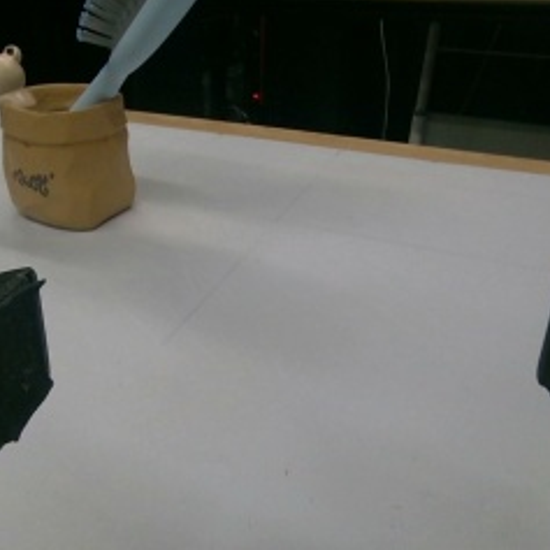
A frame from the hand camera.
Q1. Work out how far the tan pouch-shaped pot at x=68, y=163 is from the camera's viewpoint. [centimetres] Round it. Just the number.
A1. 30

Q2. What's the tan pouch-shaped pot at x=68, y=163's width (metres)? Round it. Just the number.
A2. 0.08

